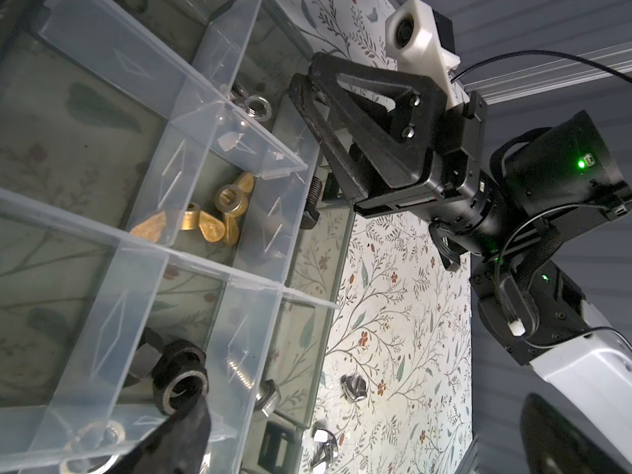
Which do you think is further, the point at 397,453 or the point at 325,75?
the point at 397,453

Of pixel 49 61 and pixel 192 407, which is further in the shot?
pixel 49 61

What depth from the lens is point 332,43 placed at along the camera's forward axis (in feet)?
1.016

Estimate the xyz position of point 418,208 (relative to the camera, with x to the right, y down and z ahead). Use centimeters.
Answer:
(6.8, -1.8, 19.8)

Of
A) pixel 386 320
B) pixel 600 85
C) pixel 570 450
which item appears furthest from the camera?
pixel 600 85

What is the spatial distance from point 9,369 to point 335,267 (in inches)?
6.79

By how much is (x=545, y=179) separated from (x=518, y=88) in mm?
561

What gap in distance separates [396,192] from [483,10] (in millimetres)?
436

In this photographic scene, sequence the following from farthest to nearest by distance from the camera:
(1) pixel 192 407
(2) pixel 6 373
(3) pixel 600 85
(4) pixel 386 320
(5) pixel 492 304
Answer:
(3) pixel 600 85 → (4) pixel 386 320 → (5) pixel 492 304 → (2) pixel 6 373 → (1) pixel 192 407

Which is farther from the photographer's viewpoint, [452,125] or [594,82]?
[594,82]

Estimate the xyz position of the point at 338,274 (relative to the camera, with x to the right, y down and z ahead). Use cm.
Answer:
(1.9, 2.6, 24.1)

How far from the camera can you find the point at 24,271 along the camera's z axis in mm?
160

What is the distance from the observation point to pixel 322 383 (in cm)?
30.2

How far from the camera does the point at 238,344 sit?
19.2cm

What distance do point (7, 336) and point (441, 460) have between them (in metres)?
0.592

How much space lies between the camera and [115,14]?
132 millimetres

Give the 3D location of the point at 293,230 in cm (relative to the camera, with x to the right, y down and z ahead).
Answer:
(-1.2, -0.4, 19.3)

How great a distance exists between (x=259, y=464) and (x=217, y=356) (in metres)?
0.086

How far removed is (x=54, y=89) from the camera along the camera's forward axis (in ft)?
0.545

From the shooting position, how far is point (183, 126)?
18.0 cm

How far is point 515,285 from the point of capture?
0.211 metres

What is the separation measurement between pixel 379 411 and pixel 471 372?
376 mm

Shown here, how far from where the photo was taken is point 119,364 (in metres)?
0.136
